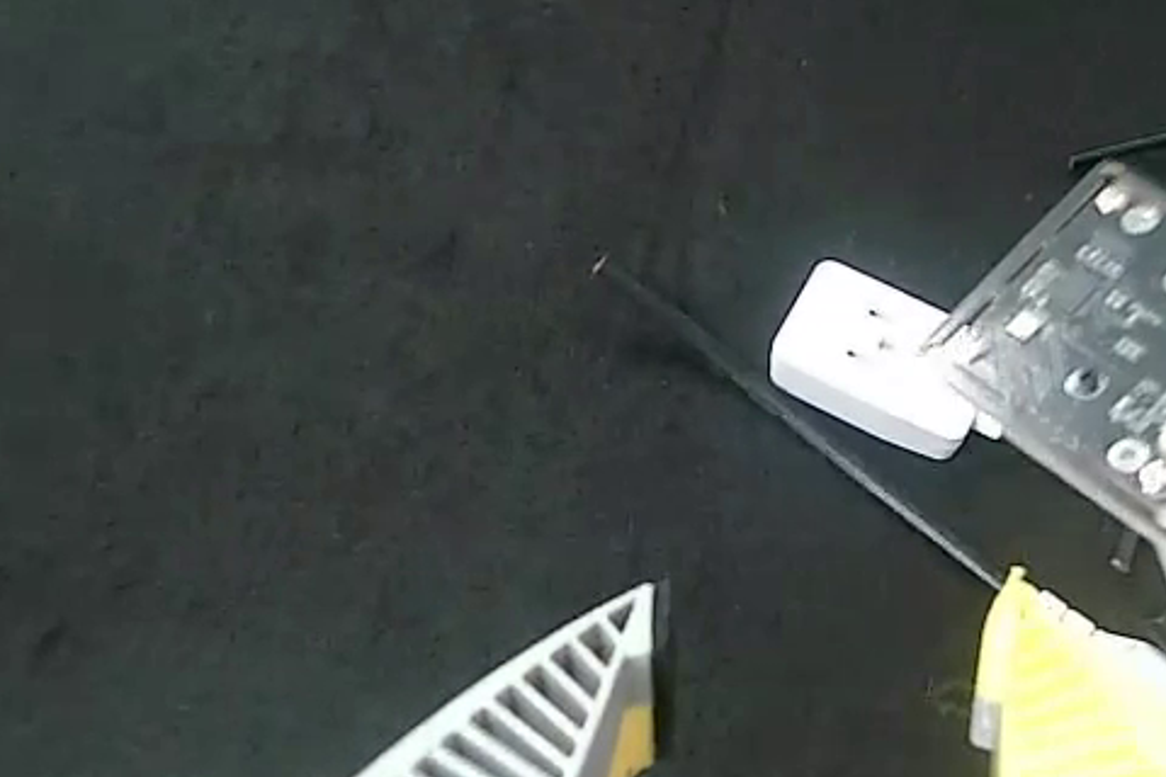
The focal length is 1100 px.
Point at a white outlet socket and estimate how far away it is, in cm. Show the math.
Position in the image: (861, 350)
Endpoints: (852, 427), (913, 297)
Size in pixels = √((913 − 852)² + (427 − 297)²) = 144 px
Actual size ≈ 3.4 cm
Distance = focal length × actual size / size in pixels = 1100 × 3.4 / 144 = 26.0 cm
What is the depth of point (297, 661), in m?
0.251
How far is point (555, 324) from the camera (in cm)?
27.8
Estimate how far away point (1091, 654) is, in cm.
11.5
